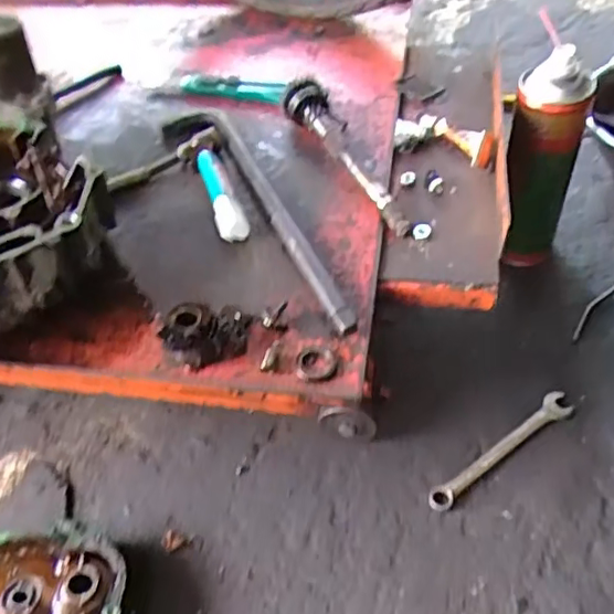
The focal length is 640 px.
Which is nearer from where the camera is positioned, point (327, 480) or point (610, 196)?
point (327, 480)

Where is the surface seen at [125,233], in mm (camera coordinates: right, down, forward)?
(-147, -59, 515)

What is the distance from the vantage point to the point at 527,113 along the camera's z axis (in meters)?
0.550

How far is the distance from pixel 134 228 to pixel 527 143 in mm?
352

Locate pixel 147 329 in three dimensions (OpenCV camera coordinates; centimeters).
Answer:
(-11.2, 1.6, 44.5)

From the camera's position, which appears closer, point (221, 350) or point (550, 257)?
point (221, 350)

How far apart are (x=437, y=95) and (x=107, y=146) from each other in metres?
0.328

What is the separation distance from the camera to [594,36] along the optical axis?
3.331 feet

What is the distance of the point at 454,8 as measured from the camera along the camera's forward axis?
1117 millimetres

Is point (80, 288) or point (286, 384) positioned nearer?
point (286, 384)

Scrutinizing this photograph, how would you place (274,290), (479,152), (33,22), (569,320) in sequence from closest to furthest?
(274,290)
(479,152)
(569,320)
(33,22)

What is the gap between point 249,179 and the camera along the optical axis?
0.542 m

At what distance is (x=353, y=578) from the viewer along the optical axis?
1.612 ft

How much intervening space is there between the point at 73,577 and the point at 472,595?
0.967ft

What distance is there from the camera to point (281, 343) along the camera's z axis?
0.435 m

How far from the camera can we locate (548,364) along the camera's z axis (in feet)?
2.017

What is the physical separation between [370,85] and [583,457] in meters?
0.406

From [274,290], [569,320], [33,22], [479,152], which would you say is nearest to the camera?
[274,290]

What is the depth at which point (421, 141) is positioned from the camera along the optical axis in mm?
570

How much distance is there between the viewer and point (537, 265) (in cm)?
68.3

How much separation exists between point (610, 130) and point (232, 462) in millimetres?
543

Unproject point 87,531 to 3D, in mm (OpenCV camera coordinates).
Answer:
(-168, 172, 488)

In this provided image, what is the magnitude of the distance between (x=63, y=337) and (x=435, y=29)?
0.886 m
